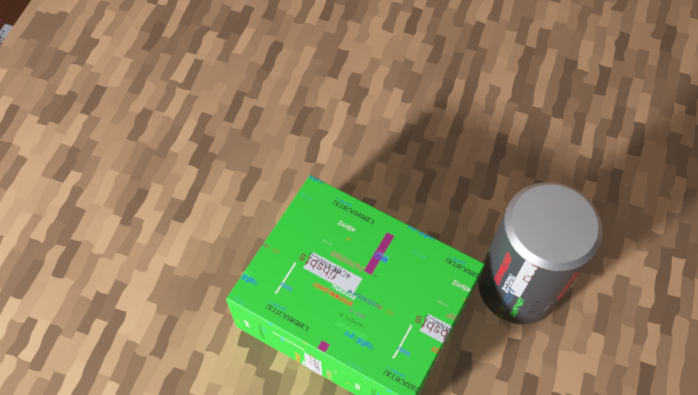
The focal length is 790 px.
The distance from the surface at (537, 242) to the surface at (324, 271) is 6.0 in.
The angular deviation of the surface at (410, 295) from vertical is 90°.
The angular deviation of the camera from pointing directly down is 27°.
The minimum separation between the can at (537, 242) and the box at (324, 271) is 0.2 in.
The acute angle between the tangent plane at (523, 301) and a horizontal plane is 90°.
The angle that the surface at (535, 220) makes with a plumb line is 90°.
